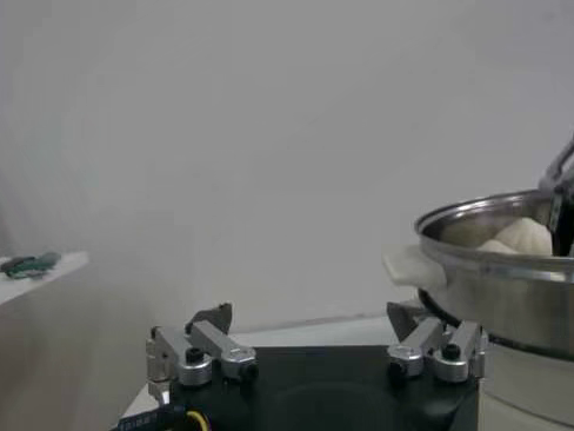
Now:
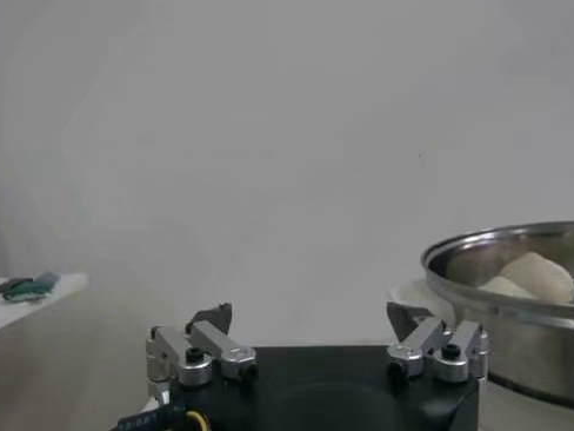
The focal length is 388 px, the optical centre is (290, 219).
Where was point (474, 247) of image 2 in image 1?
[468, 215]
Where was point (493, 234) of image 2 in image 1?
[486, 202]
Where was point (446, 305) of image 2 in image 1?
[438, 269]
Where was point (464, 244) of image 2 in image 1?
[457, 212]
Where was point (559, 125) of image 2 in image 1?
[556, 93]
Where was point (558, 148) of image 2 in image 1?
[554, 117]
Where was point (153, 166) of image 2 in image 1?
[149, 144]
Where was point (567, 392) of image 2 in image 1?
[553, 343]
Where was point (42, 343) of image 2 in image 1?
[47, 322]
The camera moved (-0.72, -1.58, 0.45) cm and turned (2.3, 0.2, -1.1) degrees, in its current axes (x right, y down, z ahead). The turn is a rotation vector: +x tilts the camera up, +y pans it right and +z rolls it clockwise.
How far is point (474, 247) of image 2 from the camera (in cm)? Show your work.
In image 1: (468, 215)
Lens distortion: small
Without the rotation = (468, 215) rotated by (-2.3, -0.2, 1.1) degrees = (466, 234)
Disparity in y = 234 − 247 = -13 px
Pixels from centre = 234 − 219 = 15 px
Depth = (focal length × move down − pixels from centre × move ahead) / disparity = (388 × (-1.58) − 15 × 0.45) / (-13) = (-613.04 − 6.75) / (-13) = -619.79 / (-13) = 47.7 cm
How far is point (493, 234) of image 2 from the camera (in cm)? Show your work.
In image 1: (486, 202)
Lens distortion: small
Without the rotation = (486, 202) rotated by (-2.3, -0.2, 1.1) degrees = (484, 221)
Disparity in y = 221 − 234 = -13 px
Pixels from centre = 221 − 219 = 2 px
Depth = (focal length × move down − pixels from centre × move ahead) / disparity = (388 × (-1.58) − 2 × 0.45) / (-13) = (-613.04 − 0.9) / (-13) = -613.94 / (-13) = 47.2 cm
